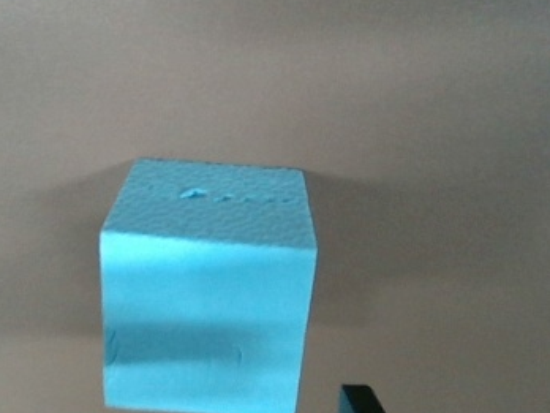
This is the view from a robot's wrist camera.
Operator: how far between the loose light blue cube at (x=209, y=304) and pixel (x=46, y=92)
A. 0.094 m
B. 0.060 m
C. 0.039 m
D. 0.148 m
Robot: A
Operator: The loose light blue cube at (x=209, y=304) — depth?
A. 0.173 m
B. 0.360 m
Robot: A
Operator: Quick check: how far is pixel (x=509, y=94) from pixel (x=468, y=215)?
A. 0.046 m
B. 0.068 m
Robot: A
